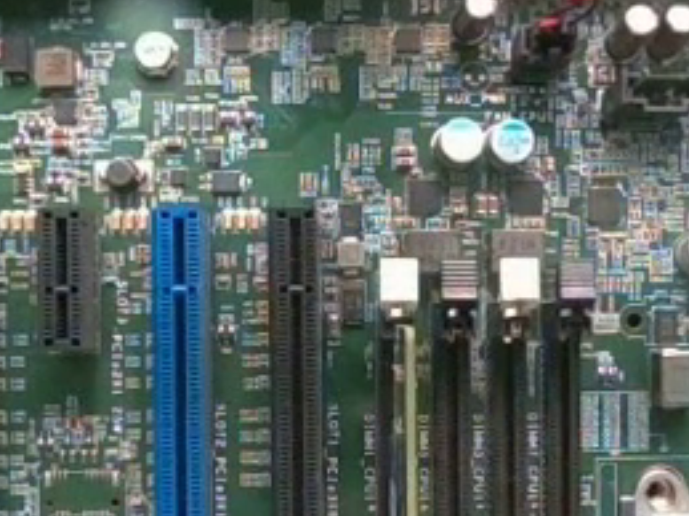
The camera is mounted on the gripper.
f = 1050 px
Depth to the surface at <174, 301>, please. A rough figure will do. Answer: 19 cm
Depth to the surface at <9, 110>, please. A rough figure will do. Answer: 20 cm
Depth to the surface at <530, 118>, please. A rough figure will do. Answer: 20 cm
Depth to the surface at <110, 246>, please. A rough figure will do. Answer: 20 cm
